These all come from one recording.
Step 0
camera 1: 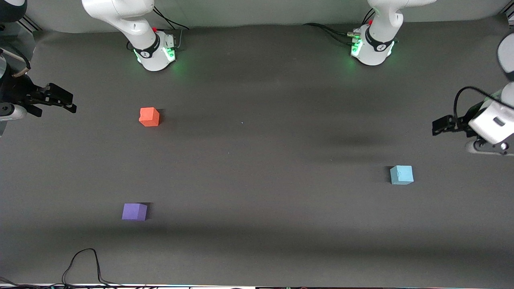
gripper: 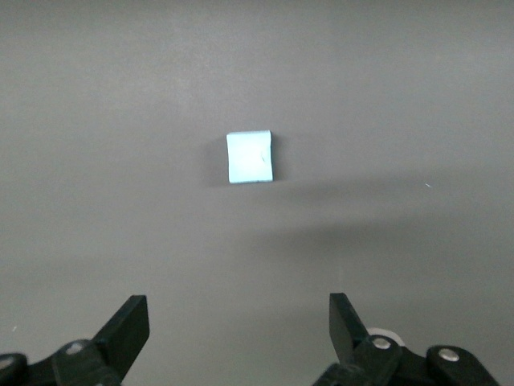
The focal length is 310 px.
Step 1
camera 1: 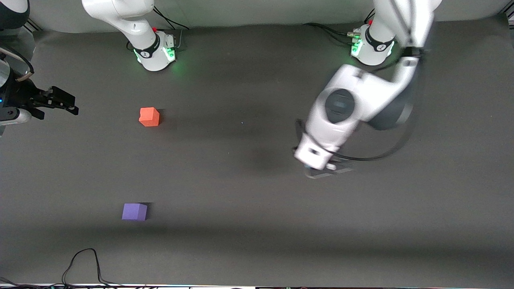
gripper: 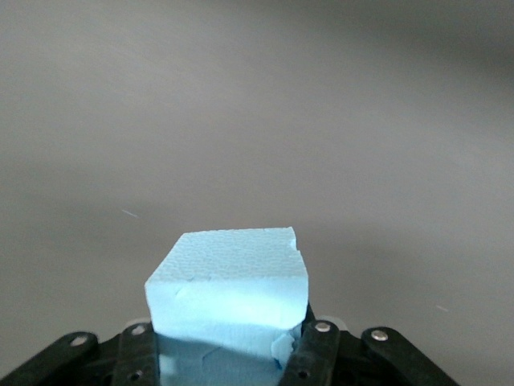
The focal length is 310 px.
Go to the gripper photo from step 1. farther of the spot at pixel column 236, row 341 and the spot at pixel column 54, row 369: The spot at pixel column 236, row 341.
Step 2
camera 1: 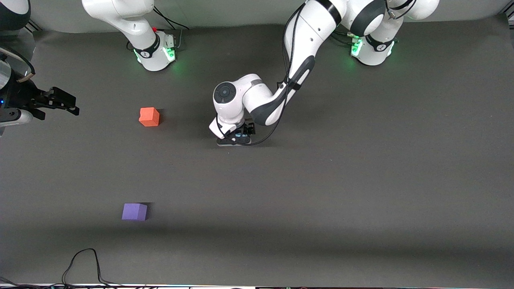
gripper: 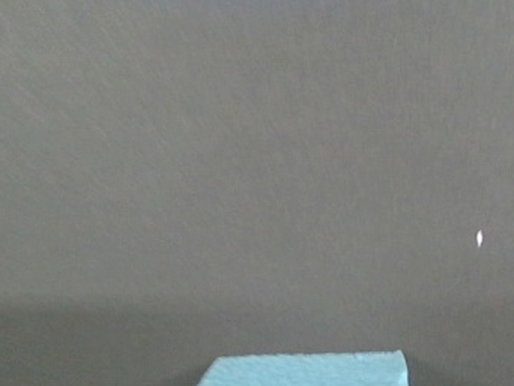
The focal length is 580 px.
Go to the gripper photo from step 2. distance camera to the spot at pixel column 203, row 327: 17.9 centimeters.
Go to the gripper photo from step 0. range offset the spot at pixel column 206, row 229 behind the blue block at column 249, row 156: 7.6 centimeters.
